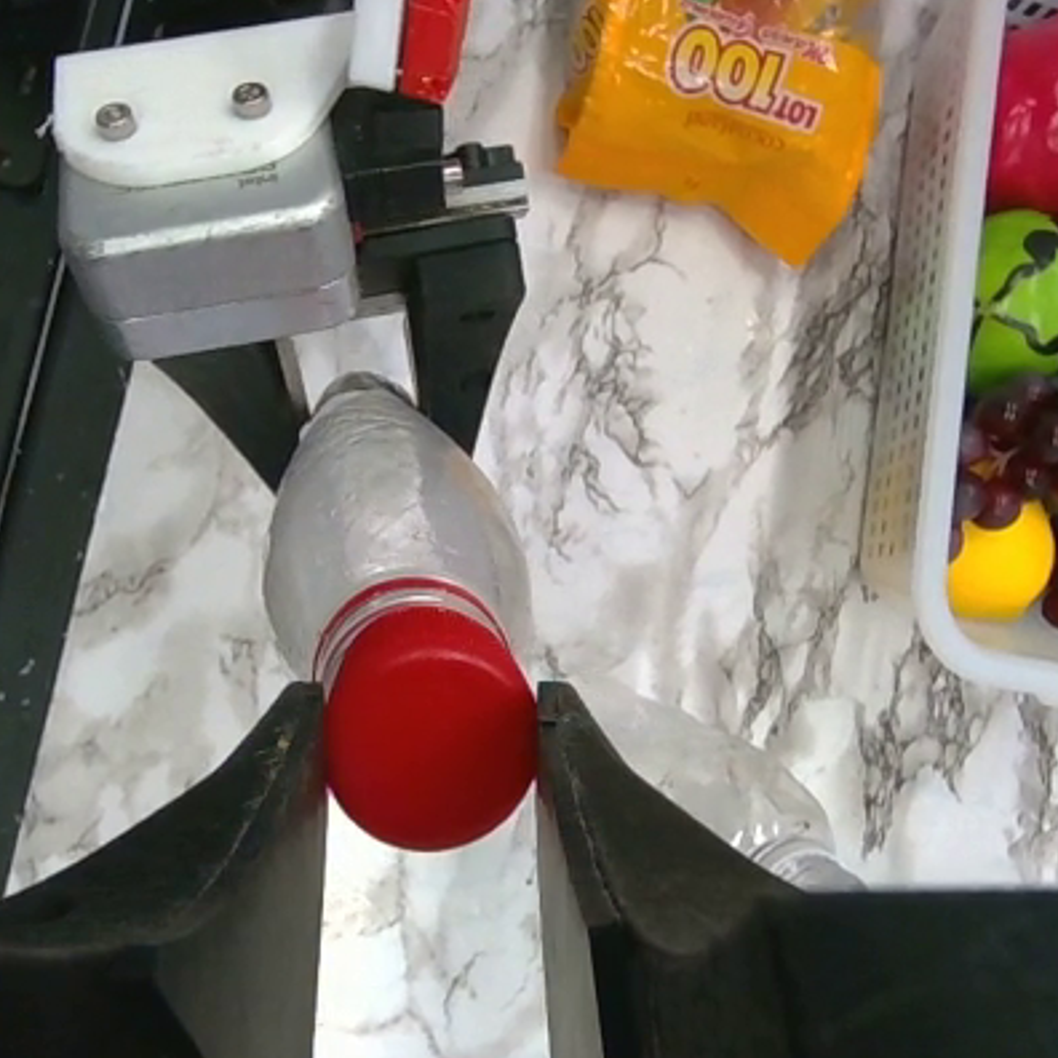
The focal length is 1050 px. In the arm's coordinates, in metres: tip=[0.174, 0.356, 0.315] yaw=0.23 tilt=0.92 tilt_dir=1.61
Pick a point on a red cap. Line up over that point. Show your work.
Red cap: pixel (428, 725)
Where the gripper would land: (437, 707)
Error right in the image ~ -0.002 m
Error up in the image ~ -0.001 m
Image right, in the arm's axes = (cos(yaw), sin(yaw)) = (cos(0.23), sin(0.23)) = (0.974, 0.228)
Image up, in the arm's axes = (-sin(yaw), cos(yaw)) = (-0.228, 0.974)
Move = error right * image right + error up * image up = -0.002 * (0.974, 0.228) + (-0.001) * (-0.228, 0.974) = (-0.002, -0.001) m
Target = tip + move = (0.174, 0.356) + (-0.002, -0.001) = (0.172, 0.355) m
Length of the move = sqrt((-0.002)**2 + (-0.001)**2) = 0.002 m
Lined up before the move (within 0.02 m)? 0.002 < 0.02, so yes
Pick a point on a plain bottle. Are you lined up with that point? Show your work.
Plain bottle: pixel (701, 773)
Where the gripper would land: (437, 707)
Error right in the image ~ 0.112 m
Error up in the image ~ -0.039 m
Image right, in the arm's axes = (cos(yaw), sin(yaw)) = (cos(0.23), sin(0.23)) = (0.974, 0.228)
Image up, in the arm's axes = (-sin(yaw), cos(yaw)) = (-0.228, 0.974)
Move = error right * image right + error up * image up = 0.112 * (0.974, 0.228) + (-0.039) * (-0.228, 0.974) = (0.118, -0.012) m
Target = tip + move = (0.174, 0.356) + (0.118, -0.012) = (0.292, 0.344) m
Length of the move = sqrt(0.118**2 + (-0.012)**2) = 0.119 m
Lined up (within 0.02 m)? 0.119 >= 0.02, so no
